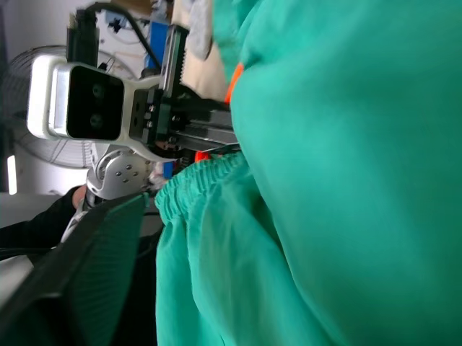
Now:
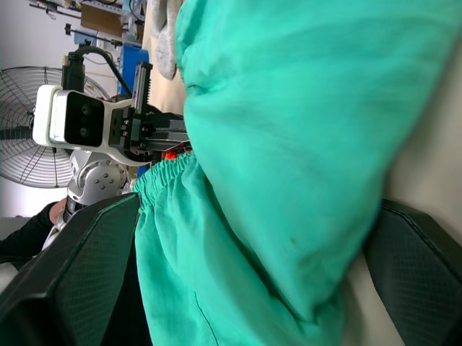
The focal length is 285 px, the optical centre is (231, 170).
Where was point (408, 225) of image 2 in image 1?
out of view
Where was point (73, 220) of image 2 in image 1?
on the gripper
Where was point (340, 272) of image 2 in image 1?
out of view
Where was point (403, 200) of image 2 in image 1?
out of view
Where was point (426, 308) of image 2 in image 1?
out of view
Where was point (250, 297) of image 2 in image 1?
out of view
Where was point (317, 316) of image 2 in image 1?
out of view
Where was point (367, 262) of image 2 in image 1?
out of view
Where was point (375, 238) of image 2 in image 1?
out of view
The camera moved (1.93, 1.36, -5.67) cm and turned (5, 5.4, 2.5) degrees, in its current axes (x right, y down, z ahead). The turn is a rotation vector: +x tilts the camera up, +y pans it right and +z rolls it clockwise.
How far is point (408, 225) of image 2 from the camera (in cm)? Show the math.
Match in image 1: out of view, so can't triangulate
Depth: about 6.9 cm
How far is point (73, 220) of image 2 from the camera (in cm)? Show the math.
Match in image 1: it moves with the camera, so can't triangulate
Depth: about 7.4 cm
